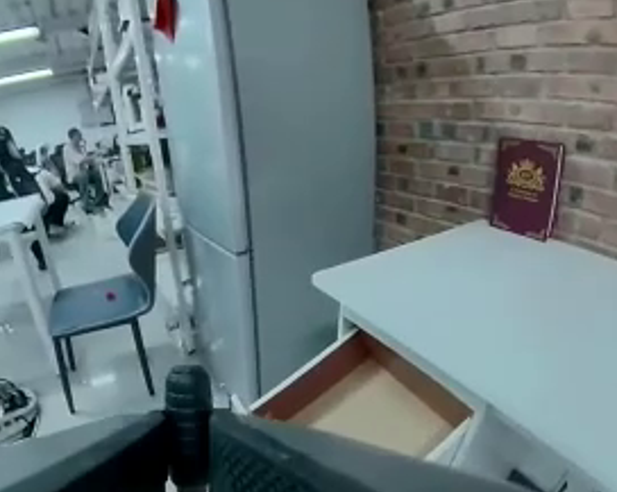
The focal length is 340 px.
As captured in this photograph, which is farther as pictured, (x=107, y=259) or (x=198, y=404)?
(x=107, y=259)

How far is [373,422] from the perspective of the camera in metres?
0.643

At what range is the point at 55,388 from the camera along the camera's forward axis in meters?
1.132

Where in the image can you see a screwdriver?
[187,472]

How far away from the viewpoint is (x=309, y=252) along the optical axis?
1.074m

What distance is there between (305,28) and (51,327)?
126.1 cm

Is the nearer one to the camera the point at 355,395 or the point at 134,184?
the point at 355,395

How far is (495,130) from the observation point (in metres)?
0.875

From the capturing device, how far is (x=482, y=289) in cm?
63.5

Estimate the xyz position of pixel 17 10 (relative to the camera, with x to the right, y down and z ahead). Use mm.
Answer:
(-2907, -2649, 2299)

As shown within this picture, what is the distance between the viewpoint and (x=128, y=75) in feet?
5.275

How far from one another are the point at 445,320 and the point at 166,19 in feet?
3.333

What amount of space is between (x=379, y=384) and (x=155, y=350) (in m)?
1.180

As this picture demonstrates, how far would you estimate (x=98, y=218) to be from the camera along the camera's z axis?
2.944m

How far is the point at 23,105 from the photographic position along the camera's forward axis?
2.993 meters

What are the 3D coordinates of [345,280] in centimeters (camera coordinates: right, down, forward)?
(7.1, 6.3, 65.9)

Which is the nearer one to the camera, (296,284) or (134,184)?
(296,284)

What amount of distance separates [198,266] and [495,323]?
0.958 metres
